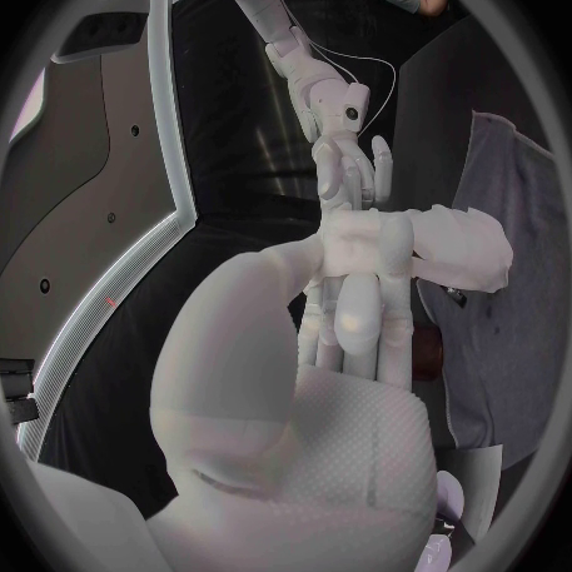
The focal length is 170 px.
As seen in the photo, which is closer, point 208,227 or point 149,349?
point 149,349

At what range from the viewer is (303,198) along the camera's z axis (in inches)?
41.27

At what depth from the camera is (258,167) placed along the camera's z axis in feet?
3.280

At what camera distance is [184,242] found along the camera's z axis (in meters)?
1.279

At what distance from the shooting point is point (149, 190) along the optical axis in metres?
0.903

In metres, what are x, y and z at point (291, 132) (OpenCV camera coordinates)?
(0.031, -0.700, 0.813)

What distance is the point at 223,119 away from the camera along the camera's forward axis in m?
0.865

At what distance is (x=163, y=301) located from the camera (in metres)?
0.924

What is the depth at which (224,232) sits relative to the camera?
1.318 meters

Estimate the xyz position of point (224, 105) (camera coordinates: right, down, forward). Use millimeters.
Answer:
(-390, -929, 811)

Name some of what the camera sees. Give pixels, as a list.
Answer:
- mask (444,245)

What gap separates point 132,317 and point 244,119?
49.26 inches

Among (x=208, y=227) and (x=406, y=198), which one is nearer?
(x=406, y=198)

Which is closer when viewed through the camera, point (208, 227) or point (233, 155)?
point (233, 155)

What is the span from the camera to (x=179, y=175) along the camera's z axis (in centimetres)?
109.3

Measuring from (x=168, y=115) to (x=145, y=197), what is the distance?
0.526 meters

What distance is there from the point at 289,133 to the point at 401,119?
0.627m

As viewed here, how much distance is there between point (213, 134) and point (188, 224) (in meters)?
0.666
